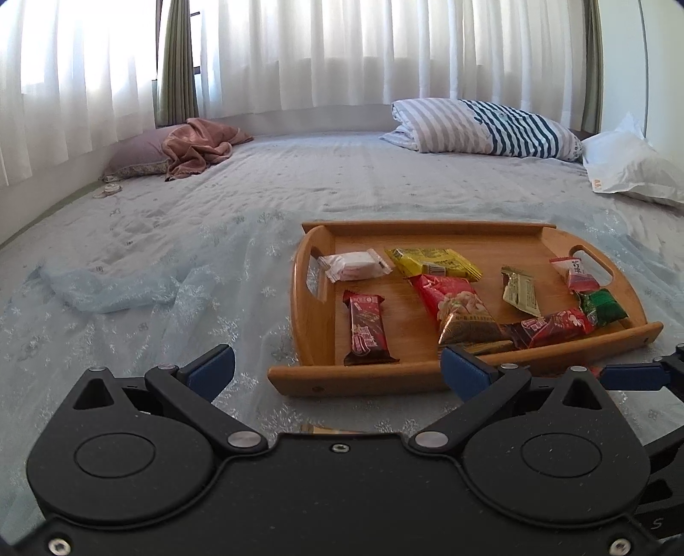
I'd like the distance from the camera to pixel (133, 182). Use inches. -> ~34.6 inches
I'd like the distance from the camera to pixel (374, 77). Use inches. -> ~54.4 inches
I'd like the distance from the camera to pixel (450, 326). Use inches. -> ~8.4 inches
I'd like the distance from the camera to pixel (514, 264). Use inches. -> ~13.5 inches
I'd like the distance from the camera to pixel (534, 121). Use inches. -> ~45.7 inches
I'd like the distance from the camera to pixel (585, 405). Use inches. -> ~2.6 inches
